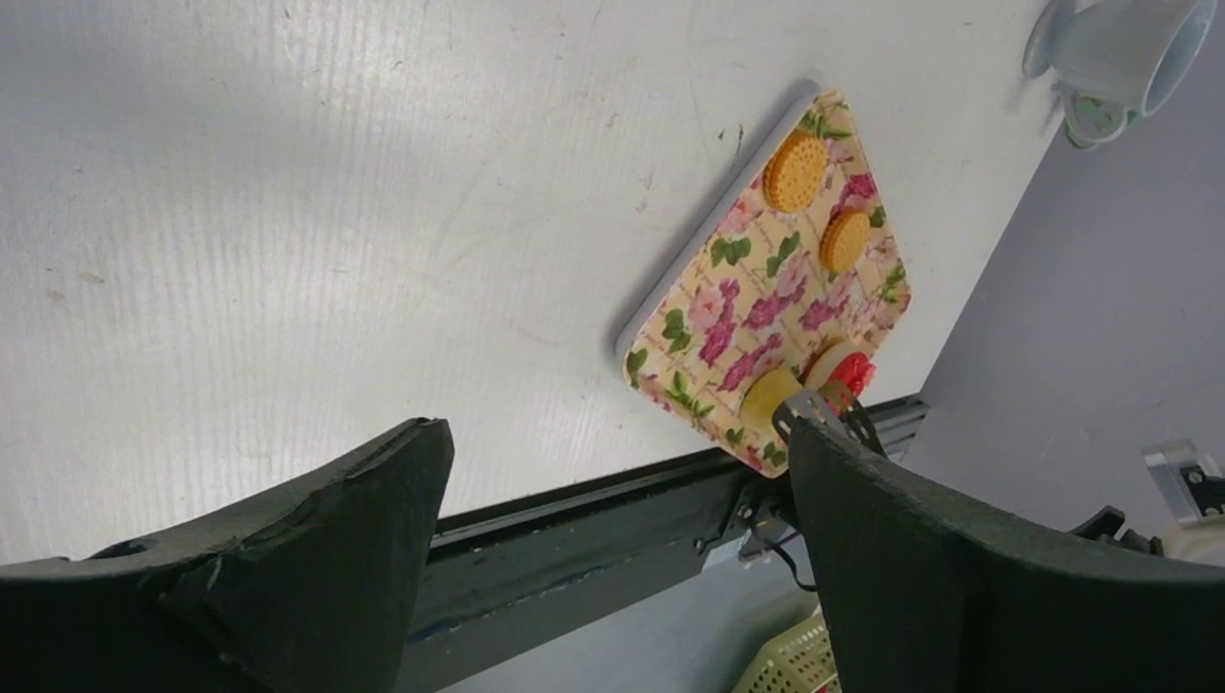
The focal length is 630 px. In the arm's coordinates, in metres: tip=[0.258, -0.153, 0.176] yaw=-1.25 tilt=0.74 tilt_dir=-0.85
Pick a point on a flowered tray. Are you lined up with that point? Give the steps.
Flowered tray: pixel (746, 316)
Going straight down, the gripper lands at: (366, 228)
Error right in the picture ~ 0.237 m
Error up in the picture ~ -0.130 m
Picture right, in the arm's axes = (cos(yaw), sin(yaw)) = (cos(-1.25), sin(-1.25)) = (0.315, -0.949)
Picture up, in the arm's axes = (-sin(yaw), cos(yaw)) = (0.949, 0.315)
Move = error right * picture right + error up * picture up = 0.237 * (0.315, -0.949) + (-0.130) * (0.949, 0.315) = (-0.049, -0.266) m
Goal = tip + move = (0.258, -0.153) + (-0.049, -0.266) = (0.209, -0.419) m
Length of the move = sqrt((-0.049)**2 + (-0.266)**2) = 0.270 m
Lined up (within 0.02 m)? 0.270 >= 0.02, so no
